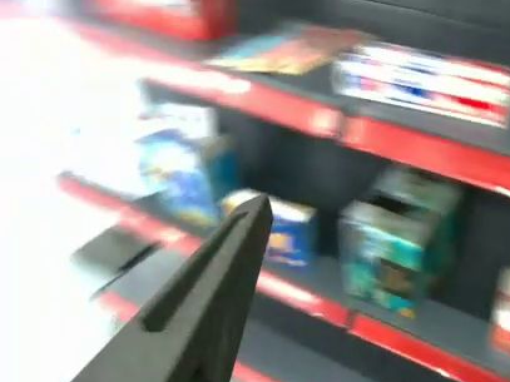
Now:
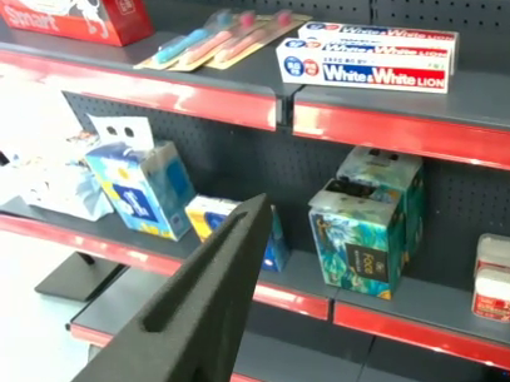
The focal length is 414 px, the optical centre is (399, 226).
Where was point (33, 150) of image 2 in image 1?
[99, 125]
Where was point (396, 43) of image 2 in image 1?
[458, 72]
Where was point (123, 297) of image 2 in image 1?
[153, 273]
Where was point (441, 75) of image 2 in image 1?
[495, 108]
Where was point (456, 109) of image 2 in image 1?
[505, 142]
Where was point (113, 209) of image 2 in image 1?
[164, 188]
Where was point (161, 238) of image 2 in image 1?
[203, 222]
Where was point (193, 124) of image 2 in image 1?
[252, 123]
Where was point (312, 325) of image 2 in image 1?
[328, 331]
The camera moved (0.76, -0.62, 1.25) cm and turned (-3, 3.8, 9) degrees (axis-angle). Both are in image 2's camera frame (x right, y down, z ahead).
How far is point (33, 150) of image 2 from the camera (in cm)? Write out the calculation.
Match in image 1: (99, 125)
Lens distortion: small
With the camera's turn undone = (99, 125) rotated by (3, -3.8, -9) degrees = (36, 150)
Disparity in x = 36 - 33 = 3 px, too small to triangulate
Estimated depth ≈ 87.6 cm
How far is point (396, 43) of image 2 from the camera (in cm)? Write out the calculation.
Match in image 1: (458, 72)
Lens distortion: small
With the camera's turn undone = (458, 72) rotated by (3, -3.8, -9) degrees = (404, 42)
Disparity in x = 404 - 396 = 8 px, too small to triangulate
Estimated depth ≈ 49.0 cm
